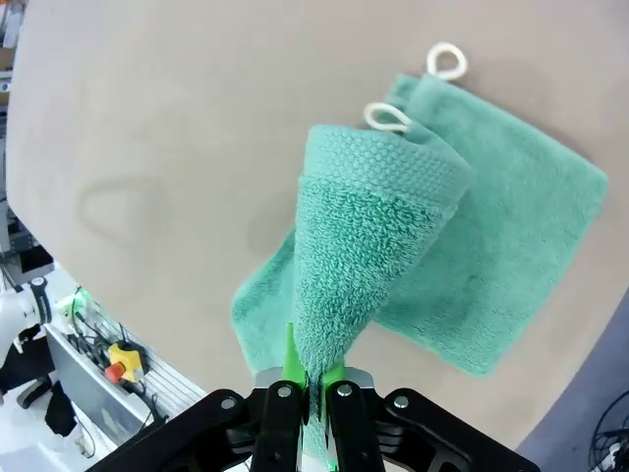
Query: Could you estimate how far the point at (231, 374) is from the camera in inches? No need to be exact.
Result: 16 in, roughly.
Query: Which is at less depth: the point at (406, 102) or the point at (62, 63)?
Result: That would be the point at (406, 102).
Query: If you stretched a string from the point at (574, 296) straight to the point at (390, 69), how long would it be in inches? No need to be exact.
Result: My estimate is 9 in.
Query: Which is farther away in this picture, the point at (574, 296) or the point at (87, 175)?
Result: The point at (87, 175) is further away.
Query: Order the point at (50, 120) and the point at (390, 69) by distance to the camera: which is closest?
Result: The point at (390, 69) is in front.
